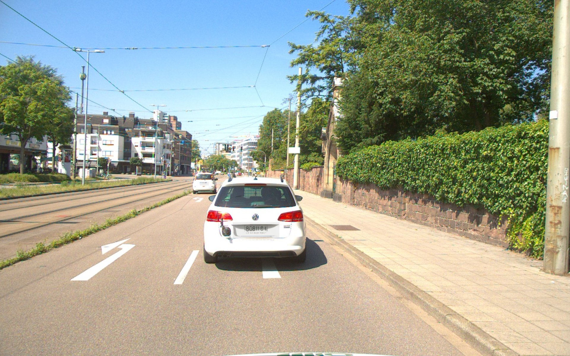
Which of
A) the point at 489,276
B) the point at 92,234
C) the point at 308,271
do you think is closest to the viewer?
the point at 489,276

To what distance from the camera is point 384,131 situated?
79.0 ft

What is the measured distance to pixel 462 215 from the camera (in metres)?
11.6

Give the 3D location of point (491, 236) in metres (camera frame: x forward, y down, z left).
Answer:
(10.24, 1.26, -4.31)

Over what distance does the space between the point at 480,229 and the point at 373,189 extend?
8.63m

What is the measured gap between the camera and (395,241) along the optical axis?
997 centimetres

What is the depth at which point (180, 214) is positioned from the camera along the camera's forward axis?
18404 millimetres

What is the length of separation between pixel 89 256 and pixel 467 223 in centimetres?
828

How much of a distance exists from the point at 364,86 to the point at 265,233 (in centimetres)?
1684

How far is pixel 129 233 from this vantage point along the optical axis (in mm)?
11890

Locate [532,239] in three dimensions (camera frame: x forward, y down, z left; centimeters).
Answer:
(791, 101, -400)

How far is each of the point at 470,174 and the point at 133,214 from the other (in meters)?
11.6

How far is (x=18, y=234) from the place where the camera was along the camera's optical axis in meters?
11.0

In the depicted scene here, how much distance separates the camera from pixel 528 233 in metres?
7.96

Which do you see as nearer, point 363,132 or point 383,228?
point 383,228

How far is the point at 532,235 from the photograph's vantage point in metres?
7.94

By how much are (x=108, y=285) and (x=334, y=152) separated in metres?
23.3

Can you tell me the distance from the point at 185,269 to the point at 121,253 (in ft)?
6.22

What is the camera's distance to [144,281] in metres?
6.89

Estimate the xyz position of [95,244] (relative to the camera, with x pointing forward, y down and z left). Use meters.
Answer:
(10.43, 1.45, 4.23)

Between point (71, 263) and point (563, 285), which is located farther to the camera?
point (71, 263)

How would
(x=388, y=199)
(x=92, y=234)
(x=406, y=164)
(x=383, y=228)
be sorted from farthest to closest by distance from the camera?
(x=388, y=199) > (x=406, y=164) > (x=383, y=228) > (x=92, y=234)

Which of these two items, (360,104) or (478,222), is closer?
(478,222)
